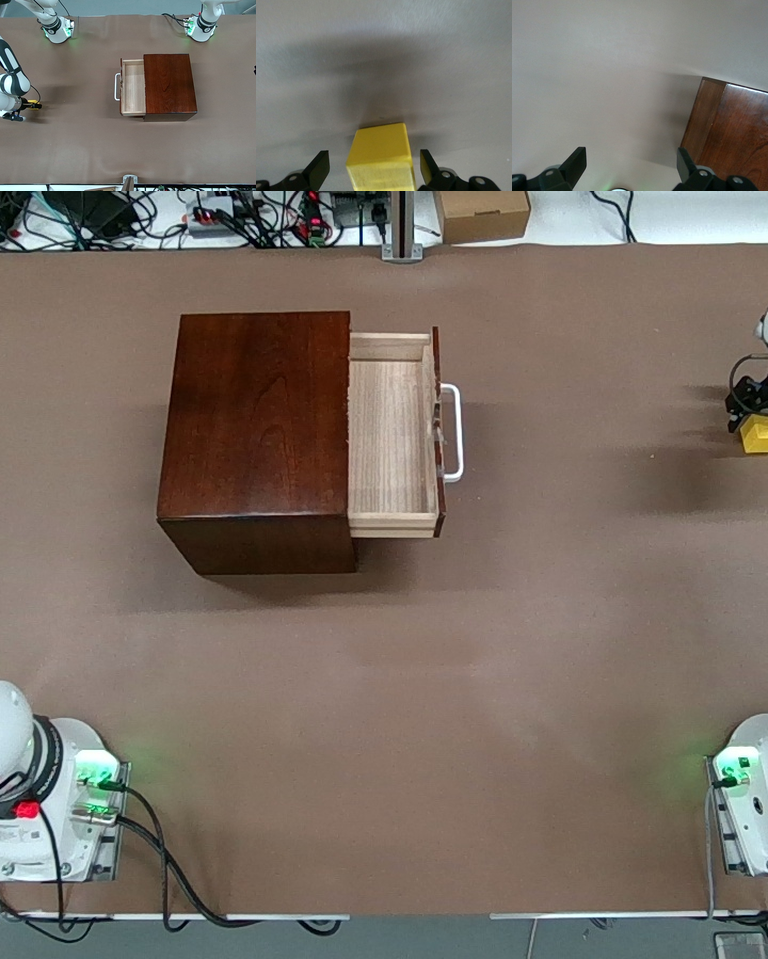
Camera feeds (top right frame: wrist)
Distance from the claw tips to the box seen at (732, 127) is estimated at 33.6 centimeters.
